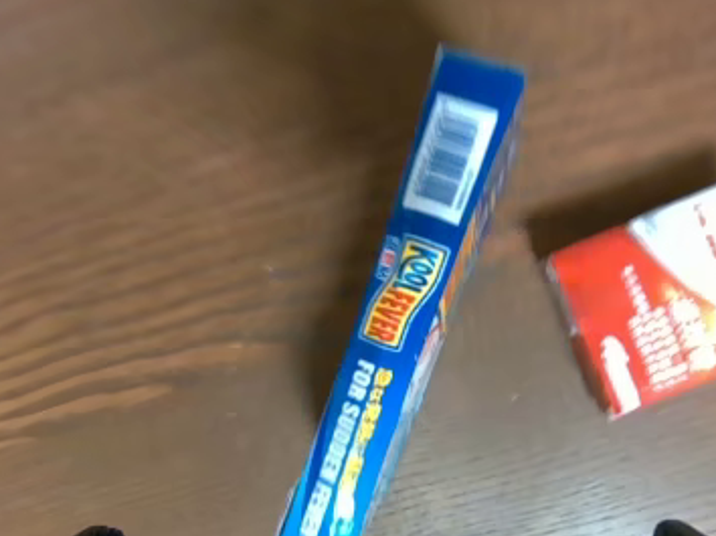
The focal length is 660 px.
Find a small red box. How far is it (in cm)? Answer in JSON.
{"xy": [682, 286], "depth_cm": 25.2}
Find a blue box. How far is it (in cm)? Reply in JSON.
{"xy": [462, 152], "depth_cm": 18.9}
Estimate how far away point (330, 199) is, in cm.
29.8
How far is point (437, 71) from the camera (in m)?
0.191
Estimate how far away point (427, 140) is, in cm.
19.0
